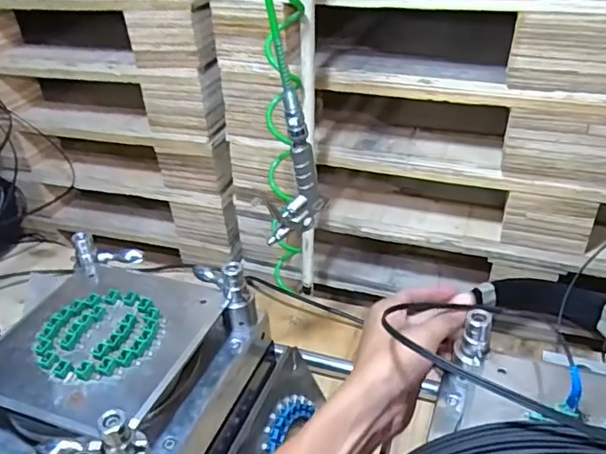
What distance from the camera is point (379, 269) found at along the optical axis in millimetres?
1013

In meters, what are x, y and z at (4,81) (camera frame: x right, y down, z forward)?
(-0.574, -0.281, 1.061)

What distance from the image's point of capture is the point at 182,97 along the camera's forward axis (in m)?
0.942

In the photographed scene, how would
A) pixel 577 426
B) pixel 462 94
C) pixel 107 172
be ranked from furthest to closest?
pixel 107 172, pixel 462 94, pixel 577 426

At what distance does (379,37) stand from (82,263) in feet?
2.289

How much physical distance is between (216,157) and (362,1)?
38.4 centimetres

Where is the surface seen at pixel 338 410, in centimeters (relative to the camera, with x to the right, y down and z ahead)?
(2.4, 12.5, 37.1)

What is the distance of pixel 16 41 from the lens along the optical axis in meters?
1.108

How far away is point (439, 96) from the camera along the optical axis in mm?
767

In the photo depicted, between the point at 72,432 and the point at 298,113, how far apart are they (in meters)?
0.382

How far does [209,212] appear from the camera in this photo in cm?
107.9

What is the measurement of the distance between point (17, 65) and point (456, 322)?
958mm

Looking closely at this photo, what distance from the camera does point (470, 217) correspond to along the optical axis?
2.960 ft

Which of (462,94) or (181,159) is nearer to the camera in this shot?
(462,94)

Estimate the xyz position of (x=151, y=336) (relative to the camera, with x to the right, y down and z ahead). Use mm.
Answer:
(-129, 94, 469)

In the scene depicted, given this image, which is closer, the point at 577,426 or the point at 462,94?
the point at 577,426

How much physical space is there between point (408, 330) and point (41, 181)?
1.047m

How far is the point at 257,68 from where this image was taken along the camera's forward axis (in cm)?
85.2

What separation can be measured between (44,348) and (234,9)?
56.3cm

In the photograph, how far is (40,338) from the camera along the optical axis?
0.472 m

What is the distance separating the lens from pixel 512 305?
95.9 centimetres

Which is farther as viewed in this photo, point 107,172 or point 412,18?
point 107,172

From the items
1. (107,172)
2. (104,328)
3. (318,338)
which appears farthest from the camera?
(107,172)
